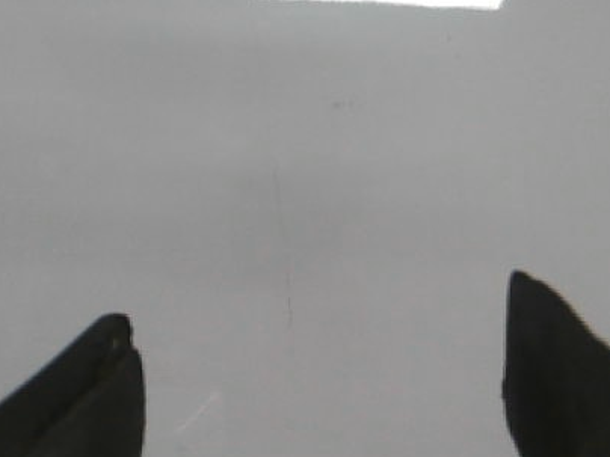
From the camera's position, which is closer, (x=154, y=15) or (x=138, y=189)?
(x=154, y=15)

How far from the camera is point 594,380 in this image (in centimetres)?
8.9

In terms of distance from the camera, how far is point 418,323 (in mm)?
349

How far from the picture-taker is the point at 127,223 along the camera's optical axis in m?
0.337

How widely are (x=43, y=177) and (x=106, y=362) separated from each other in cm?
25.2

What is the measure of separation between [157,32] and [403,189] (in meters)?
0.127

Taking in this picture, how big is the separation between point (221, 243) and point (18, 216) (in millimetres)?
91

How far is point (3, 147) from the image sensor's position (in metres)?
0.328

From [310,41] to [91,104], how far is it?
9.9 centimetres

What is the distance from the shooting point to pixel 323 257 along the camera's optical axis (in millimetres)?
340

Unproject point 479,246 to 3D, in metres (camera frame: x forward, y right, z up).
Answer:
(0.338, 0.079, -0.008)

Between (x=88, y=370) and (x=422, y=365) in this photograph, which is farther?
(x=422, y=365)

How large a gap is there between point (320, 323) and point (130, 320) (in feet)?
0.285

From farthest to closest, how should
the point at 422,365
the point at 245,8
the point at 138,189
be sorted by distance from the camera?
the point at 422,365 → the point at 138,189 → the point at 245,8

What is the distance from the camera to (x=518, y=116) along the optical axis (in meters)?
0.321

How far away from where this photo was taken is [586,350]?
96 mm

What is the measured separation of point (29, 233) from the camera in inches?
13.35

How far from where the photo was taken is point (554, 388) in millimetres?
98

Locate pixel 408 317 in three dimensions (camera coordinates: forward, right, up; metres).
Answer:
(0.348, 0.048, -0.041)

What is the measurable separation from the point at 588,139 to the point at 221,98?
6.36 inches

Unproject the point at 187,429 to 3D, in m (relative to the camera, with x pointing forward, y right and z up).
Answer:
(0.366, -0.055, -0.095)

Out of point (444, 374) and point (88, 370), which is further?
point (444, 374)

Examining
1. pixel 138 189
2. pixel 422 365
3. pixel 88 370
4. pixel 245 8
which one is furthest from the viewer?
pixel 422 365
